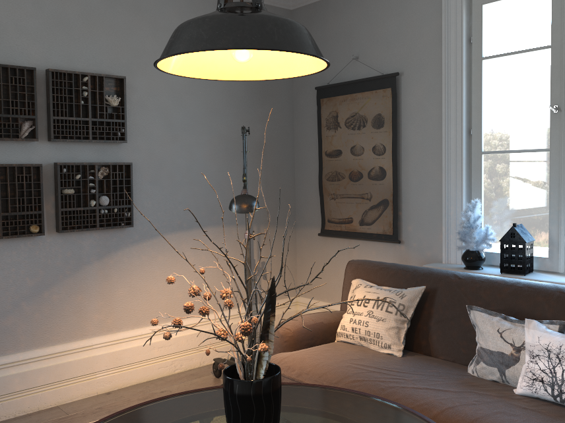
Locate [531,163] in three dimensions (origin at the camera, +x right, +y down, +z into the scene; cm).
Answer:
(140, -27, 325)

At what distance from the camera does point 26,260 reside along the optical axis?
11.3 feet

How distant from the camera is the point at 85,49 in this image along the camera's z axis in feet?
11.8

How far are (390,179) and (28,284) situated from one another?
2344 mm

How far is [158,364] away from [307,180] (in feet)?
5.80

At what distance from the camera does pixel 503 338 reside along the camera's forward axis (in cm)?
246

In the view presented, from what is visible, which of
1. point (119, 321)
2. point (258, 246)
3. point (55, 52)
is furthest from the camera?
point (258, 246)

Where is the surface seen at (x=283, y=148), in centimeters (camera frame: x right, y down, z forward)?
(1, -50, 465)

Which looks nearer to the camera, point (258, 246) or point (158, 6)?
point (158, 6)

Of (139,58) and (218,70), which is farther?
(139,58)

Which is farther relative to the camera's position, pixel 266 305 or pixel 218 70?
pixel 218 70

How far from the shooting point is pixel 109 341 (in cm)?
374

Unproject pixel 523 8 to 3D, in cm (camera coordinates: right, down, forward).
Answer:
(135, -114, 324)

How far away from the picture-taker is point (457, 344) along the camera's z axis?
2.86 metres

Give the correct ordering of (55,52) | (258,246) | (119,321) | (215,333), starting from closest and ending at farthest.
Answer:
1. (215,333)
2. (55,52)
3. (119,321)
4. (258,246)

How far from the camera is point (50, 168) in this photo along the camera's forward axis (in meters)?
3.50

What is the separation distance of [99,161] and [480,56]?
240 centimetres

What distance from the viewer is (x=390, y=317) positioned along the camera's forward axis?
9.78 feet

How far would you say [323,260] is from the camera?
4532mm

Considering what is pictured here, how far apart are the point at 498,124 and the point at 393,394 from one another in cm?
179

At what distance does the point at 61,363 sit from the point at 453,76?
9.61ft

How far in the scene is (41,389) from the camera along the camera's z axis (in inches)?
137

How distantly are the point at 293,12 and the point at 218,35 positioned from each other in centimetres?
336
